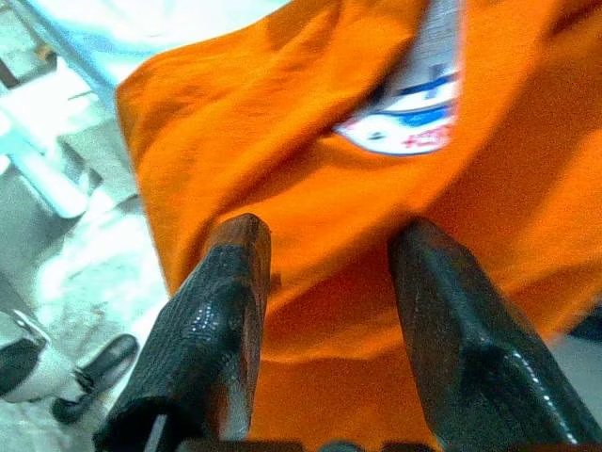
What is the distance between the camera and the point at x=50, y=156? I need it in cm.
About 102.2 centimeters
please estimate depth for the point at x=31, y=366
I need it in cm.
About 49.5 centimeters
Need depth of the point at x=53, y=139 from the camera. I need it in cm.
About 104.9 centimeters
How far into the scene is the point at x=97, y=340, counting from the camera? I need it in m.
About 0.803 meters
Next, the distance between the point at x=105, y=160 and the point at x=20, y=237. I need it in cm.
About 27.6 centimeters
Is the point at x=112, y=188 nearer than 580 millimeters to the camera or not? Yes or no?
No
